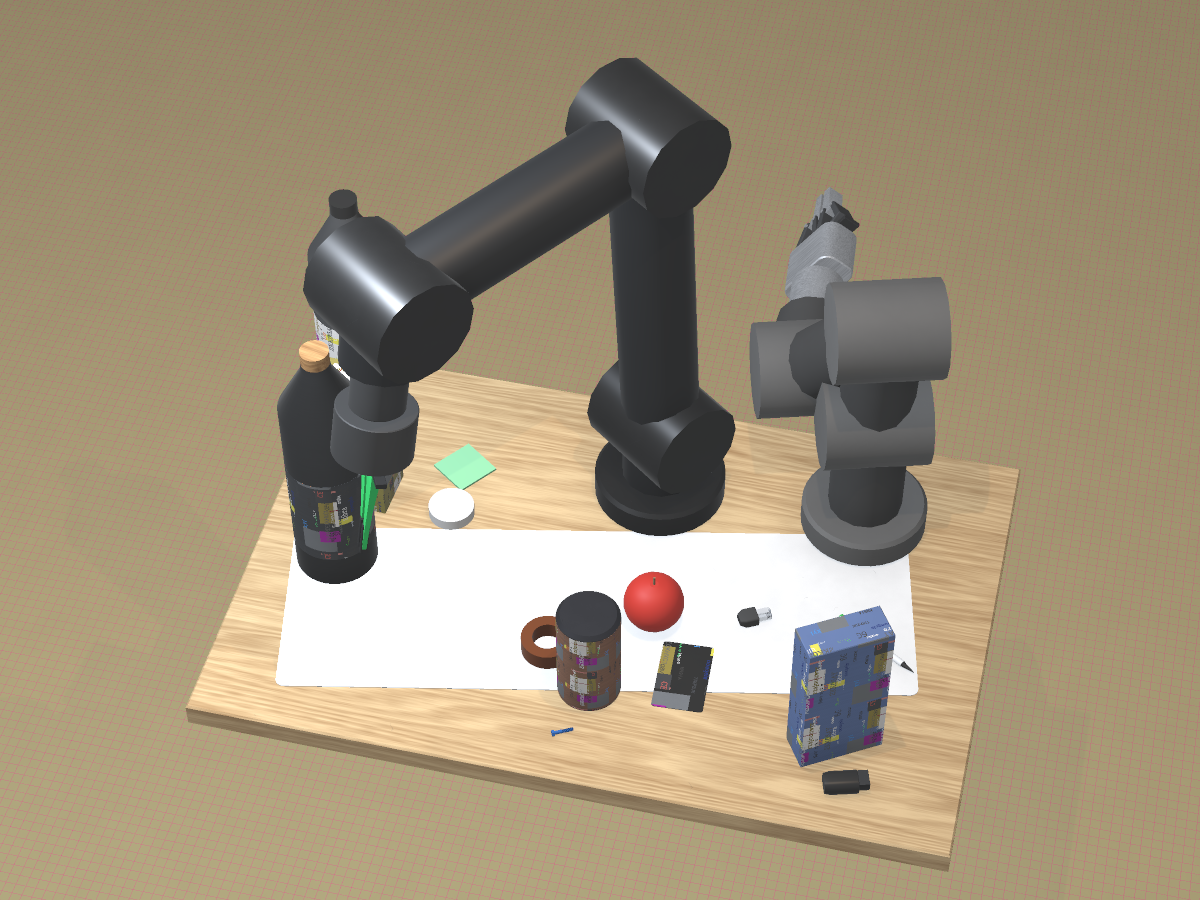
What's the camera depth reading for the card located at x=682, y=676?
a) 2.78 m
b) 1.54 m
c) 0.85 m
d) 0.47 m
a) 2.78 m
does the bottle located at x=319, y=475 sit further than 1 m away from the lens
a) Yes
b) No
a) Yes
What's the z-distance of the cap located at x=451, y=508 from the camera?
a) 2.92 m
b) 1.93 m
a) 2.92 m
Relative to pixel x=619, y=208, how far back does pixel x=566, y=447 sit?
a) 0.21 m
b) 0.41 m
b) 0.41 m
between pixel x=1007, y=581 and the can located at x=588, y=650 which is further from camera
a) pixel x=1007, y=581
b) the can located at x=588, y=650
a) pixel x=1007, y=581
Tell me: pixel x=873, y=477 or pixel x=56, y=866, which is nearer the camera?
a) pixel x=56, y=866
b) pixel x=873, y=477
b) pixel x=873, y=477
